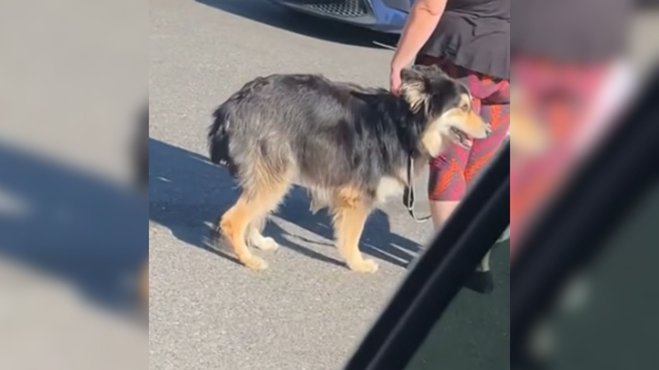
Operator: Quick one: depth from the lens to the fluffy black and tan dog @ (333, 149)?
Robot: That's 4.86 m.
